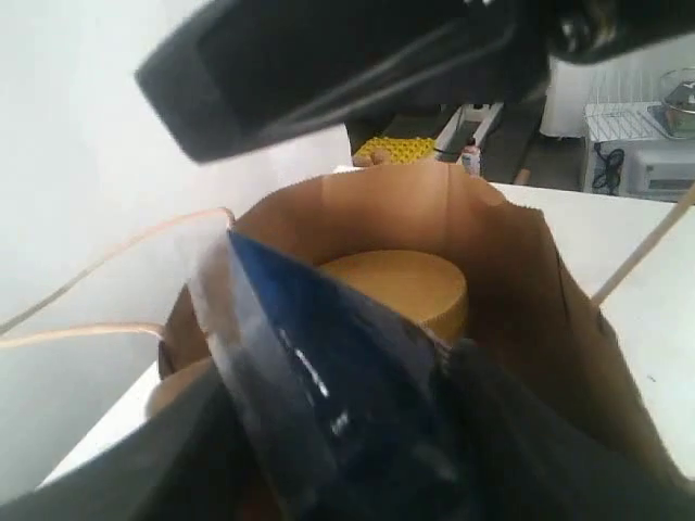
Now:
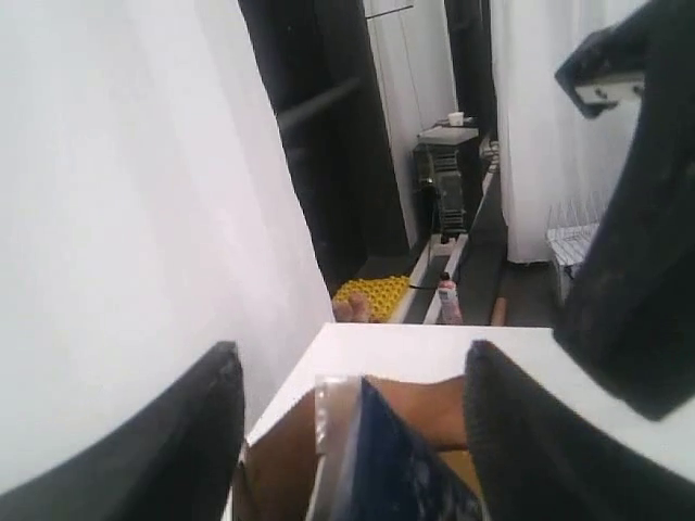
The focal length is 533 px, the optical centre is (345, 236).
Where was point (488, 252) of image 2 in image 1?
[520, 122]
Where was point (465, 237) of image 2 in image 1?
[500, 105]
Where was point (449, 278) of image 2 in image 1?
[474, 144]
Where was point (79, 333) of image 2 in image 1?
[102, 140]
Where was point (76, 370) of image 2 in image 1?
[99, 174]
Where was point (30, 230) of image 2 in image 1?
[52, 30]
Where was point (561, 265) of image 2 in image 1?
[592, 141]
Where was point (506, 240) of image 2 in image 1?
[542, 111]
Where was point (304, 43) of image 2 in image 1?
out of view
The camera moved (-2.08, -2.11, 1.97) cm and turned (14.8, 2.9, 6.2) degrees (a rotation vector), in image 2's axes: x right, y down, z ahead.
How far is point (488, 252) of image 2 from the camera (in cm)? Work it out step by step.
Same point in image 1: (520, 122)
Lens distortion: small
Corrected for the turn = (520, 122) rotated by (-14.8, -2.9, -6.2) degrees = (481, 246)
Parallax in x = 481 - 488 = -7 px, too small to triangulate
Depth by eye ≈ 208.5 cm
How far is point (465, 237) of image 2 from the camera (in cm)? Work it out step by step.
Same point in image 1: (500, 105)
Lens distortion: small
Corrected for the turn = (500, 105) rotated by (-14.8, -2.9, -6.2) degrees = (460, 232)
Parallax in x = 460 - 465 = -5 px, too small to triangulate
Depth by eye ≈ 219.6 cm
